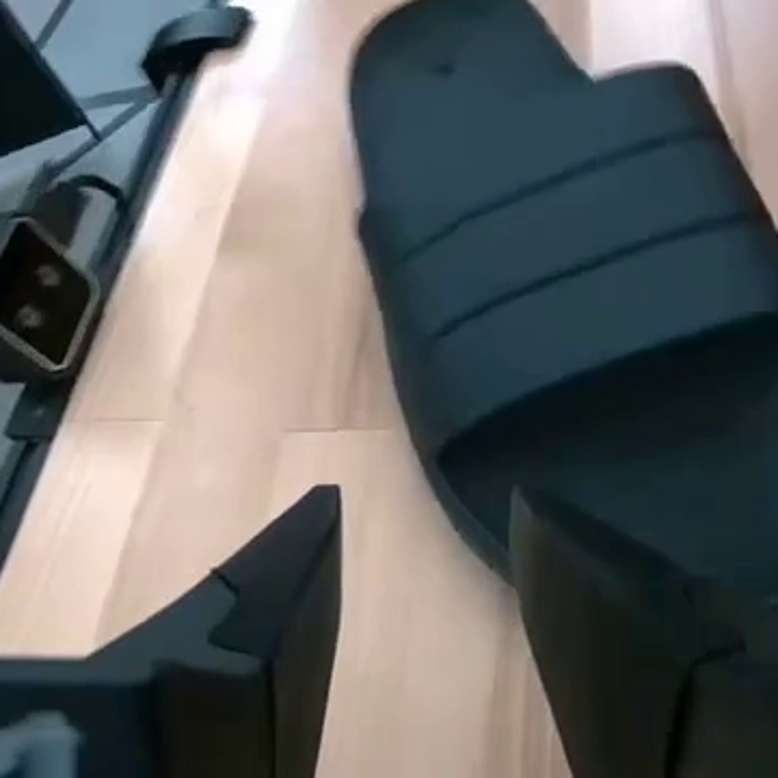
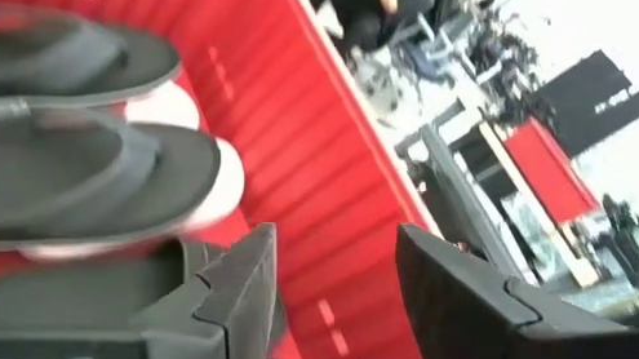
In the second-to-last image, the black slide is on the right.
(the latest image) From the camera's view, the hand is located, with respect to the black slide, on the right.
